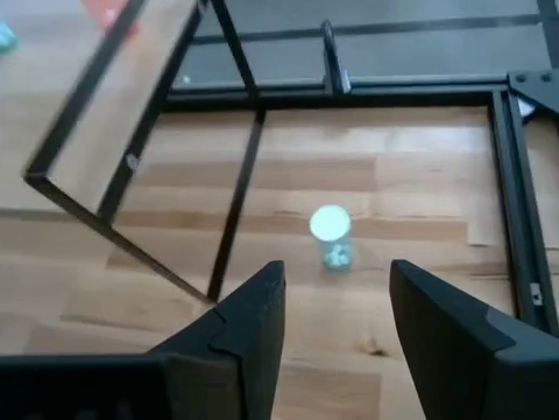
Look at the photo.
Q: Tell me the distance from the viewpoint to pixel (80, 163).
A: about 200 millimetres
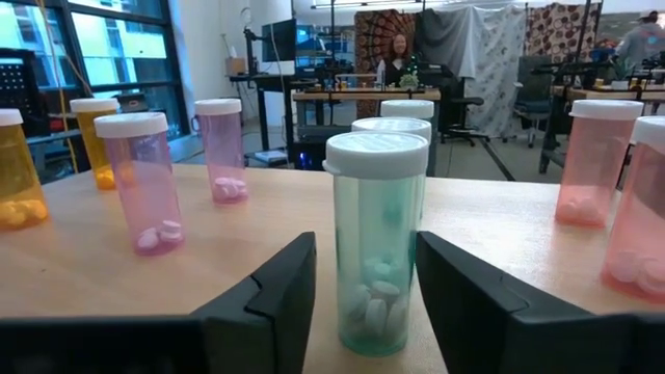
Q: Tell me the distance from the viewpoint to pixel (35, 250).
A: about 160 millimetres
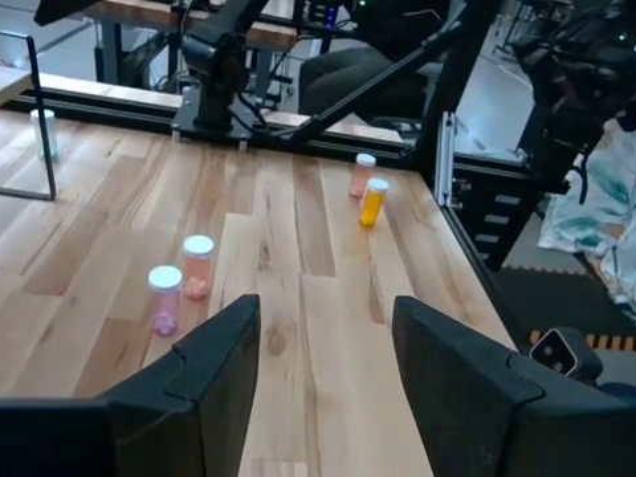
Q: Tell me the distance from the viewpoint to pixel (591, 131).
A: about 734 millimetres
